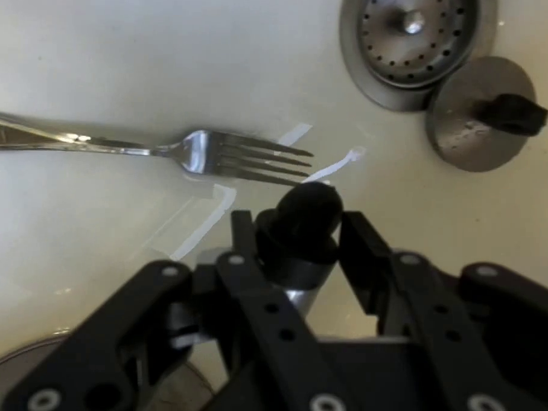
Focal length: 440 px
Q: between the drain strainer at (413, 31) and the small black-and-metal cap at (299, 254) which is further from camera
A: the drain strainer
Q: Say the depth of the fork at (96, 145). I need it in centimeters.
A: approximately 24.4 centimeters
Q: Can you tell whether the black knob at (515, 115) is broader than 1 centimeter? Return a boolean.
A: true
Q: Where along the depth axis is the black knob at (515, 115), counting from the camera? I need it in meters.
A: approximately 0.256 meters
